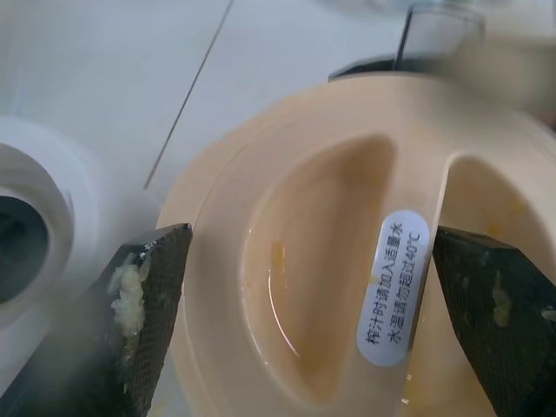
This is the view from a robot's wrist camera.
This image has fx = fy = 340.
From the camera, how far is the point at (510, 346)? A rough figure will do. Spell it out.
Six centimetres
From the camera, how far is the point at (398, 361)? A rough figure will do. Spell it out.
Eight centimetres
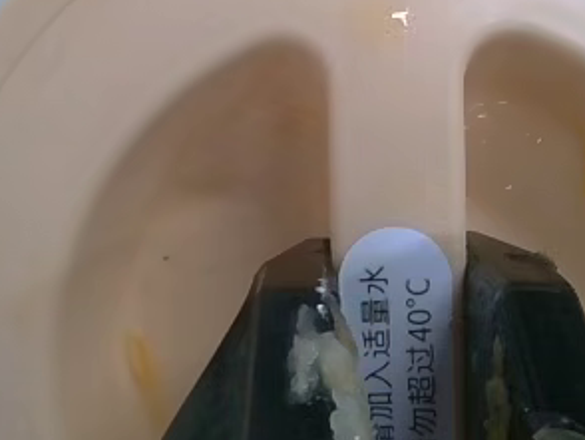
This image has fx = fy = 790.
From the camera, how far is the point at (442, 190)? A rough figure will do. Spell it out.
Nine centimetres
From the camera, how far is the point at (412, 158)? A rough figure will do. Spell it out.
Nine centimetres
